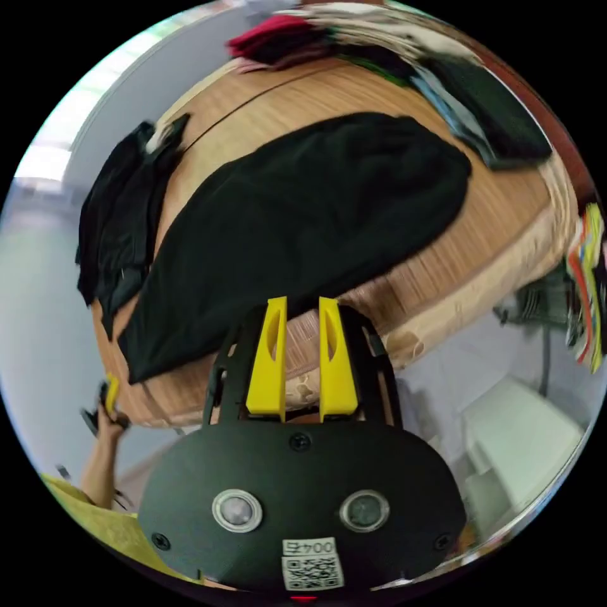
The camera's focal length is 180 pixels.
**Question:** What's the 3D distance the point at (370,224) to the point at (286,190) in millimeters?
**Answer:** 105 millimeters

**Question:** Which of the point at (336,409) or the point at (412,241) is the shorter distance from the camera?
**Answer:** the point at (336,409)

**Question:** Say how far the point at (336,409) is from the point at (423,217). [millimeters]
**Answer:** 185 millimeters

**Question:** Give me the range from the camera to the point at (286,190). [millimeters]
**Answer:** 180 millimeters

